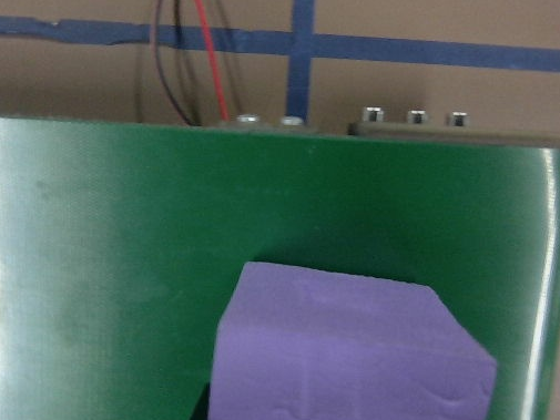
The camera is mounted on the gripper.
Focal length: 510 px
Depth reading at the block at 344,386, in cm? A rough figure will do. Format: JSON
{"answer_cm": 12}
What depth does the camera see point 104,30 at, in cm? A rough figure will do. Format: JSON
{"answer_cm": 23}
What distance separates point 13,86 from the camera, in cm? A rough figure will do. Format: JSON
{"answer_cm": 23}
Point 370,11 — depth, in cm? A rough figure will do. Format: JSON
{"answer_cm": 23}
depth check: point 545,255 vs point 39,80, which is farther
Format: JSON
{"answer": "point 39,80"}
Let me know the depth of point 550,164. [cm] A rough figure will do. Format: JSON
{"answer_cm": 17}
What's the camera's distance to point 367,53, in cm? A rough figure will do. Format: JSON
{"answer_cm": 23}
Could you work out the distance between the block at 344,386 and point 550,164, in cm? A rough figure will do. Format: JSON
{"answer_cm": 10}
